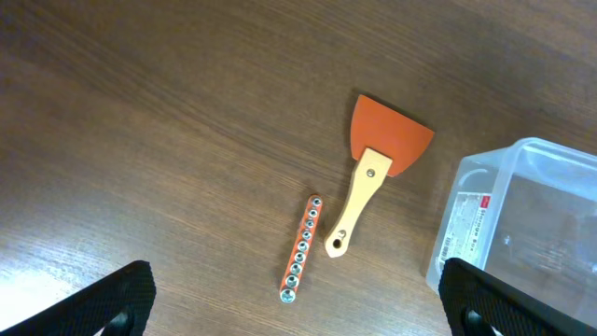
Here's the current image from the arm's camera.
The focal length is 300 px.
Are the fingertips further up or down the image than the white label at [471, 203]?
In the image, the fingertips appear further down.

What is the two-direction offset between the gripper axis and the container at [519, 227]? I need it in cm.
Go 27.2 cm right and 15.6 cm down.

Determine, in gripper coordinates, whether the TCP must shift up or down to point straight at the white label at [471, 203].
It's down.

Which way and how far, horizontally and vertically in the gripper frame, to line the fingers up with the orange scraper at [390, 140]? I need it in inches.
It's 4.1 in right and 2.1 in down.

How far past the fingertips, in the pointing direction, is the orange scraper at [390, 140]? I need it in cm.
That'd be 25.8 cm.

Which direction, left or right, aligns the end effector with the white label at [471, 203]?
I'd say right.

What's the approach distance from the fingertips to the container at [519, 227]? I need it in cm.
Still 23.2 cm.

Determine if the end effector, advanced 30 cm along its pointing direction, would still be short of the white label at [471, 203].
no

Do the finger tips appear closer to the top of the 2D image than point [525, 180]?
No.

